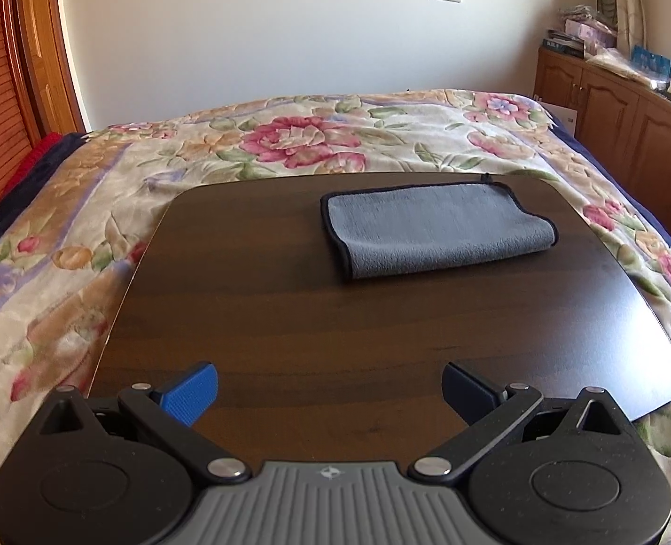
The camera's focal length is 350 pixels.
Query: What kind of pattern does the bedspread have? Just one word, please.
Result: Floral
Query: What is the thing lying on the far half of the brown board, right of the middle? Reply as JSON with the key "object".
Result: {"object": "grey cloth with black edging"}
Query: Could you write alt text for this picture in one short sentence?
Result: A robot gripper faces a grey cloth on a dark brown board set on a flowery bed.
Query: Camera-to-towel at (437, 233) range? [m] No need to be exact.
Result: Approx. 0.41 m
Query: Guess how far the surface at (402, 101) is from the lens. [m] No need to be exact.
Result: Approx. 0.86 m
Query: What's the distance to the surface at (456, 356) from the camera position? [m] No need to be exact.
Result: Approx. 0.29 m
